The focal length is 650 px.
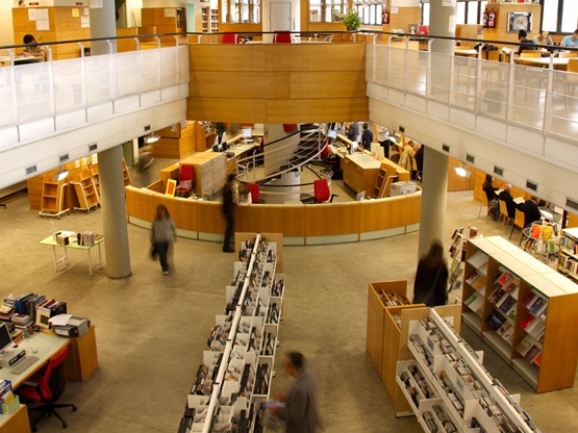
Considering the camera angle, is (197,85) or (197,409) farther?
(197,85)

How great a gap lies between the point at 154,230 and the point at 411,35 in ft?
21.3

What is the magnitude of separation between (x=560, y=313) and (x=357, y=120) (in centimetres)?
618

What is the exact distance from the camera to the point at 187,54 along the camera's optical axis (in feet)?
44.9

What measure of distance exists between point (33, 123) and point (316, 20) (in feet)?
47.3

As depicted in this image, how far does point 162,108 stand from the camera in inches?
507

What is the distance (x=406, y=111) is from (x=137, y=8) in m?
21.6

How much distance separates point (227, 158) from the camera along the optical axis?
68.5 feet

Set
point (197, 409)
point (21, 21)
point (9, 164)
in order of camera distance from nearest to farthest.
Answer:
point (197, 409) < point (9, 164) < point (21, 21)

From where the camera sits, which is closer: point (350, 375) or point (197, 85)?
point (350, 375)

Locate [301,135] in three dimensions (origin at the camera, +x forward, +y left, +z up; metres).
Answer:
(18.17, -0.35, 2.27)

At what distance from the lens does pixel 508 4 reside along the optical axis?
20014 mm

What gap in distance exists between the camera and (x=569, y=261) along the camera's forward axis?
1188 centimetres

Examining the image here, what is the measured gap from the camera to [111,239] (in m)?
13.6

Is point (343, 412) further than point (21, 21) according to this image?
No

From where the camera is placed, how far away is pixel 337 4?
69.7 ft

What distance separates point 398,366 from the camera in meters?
8.93

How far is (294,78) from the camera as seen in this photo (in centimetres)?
1348

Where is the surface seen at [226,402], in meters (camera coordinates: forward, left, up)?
(6.96, 0.67, -2.00)

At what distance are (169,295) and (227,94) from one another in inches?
173

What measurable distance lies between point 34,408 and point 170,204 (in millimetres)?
8216

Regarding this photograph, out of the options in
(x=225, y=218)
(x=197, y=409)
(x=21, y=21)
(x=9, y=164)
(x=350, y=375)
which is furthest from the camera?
(x=21, y=21)

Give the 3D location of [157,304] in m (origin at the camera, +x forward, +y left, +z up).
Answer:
(12.56, 2.55, -1.71)
